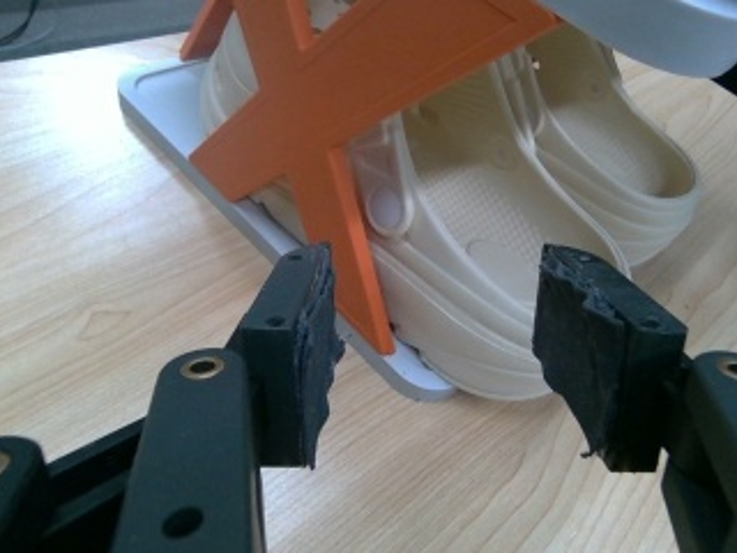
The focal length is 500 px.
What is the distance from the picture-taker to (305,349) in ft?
0.26

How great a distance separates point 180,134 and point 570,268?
24.1cm

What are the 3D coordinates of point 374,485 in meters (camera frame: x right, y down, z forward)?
(0.002, 0.081, 0.194)

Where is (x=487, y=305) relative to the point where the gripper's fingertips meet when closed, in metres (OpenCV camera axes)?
(0.029, 0.009, 0.070)

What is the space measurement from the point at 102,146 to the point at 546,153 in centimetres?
23.3

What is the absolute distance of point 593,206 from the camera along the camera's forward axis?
9.60 inches

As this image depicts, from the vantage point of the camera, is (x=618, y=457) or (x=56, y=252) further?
(x=56, y=252)

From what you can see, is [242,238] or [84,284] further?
[242,238]

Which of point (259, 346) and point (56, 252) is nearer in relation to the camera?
point (259, 346)

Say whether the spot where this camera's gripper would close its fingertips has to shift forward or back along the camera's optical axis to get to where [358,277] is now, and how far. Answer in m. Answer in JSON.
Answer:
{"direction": "forward", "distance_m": 0.088}

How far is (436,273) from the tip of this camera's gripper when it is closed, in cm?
8.0

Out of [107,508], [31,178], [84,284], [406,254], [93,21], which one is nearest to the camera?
[107,508]

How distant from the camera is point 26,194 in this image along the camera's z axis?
24.2cm

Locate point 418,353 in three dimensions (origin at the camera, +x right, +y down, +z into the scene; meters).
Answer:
(0.022, 0.034, 0.221)

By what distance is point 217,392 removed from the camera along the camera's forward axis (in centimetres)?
6.7

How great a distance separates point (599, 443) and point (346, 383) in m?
0.15

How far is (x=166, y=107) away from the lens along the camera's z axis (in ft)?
0.94

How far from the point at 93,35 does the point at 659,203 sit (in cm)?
157.7

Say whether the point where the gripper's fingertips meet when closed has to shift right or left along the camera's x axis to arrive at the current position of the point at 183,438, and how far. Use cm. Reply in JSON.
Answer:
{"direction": "left", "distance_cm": 3.6}

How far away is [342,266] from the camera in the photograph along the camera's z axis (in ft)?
0.67

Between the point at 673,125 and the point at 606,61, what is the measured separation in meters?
0.19

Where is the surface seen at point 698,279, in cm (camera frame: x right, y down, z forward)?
(21.2, 0.2, 31.0)

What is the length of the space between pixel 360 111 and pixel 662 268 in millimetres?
247

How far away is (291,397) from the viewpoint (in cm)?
7.7

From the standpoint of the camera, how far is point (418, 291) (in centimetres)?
19.7

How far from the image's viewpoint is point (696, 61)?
3.73 inches

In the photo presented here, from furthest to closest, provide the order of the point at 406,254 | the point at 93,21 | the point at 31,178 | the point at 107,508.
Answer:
1. the point at 93,21
2. the point at 31,178
3. the point at 406,254
4. the point at 107,508
